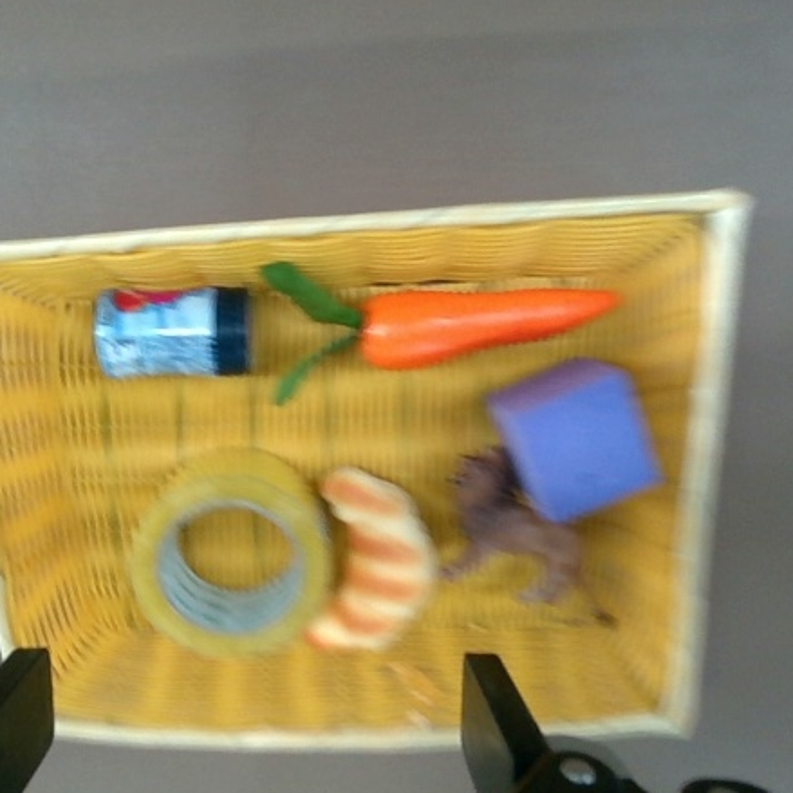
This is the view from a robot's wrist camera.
Q: How far in front of the tool tip does the tape at (x=232, y=577) sit along the gripper's pointing direction, ignoring sideways offset (centimetres)?
A: 27.5 centimeters or so.
Q: The tape at (x=232, y=577) — left of the gripper or not? Return a boolean.
A: True
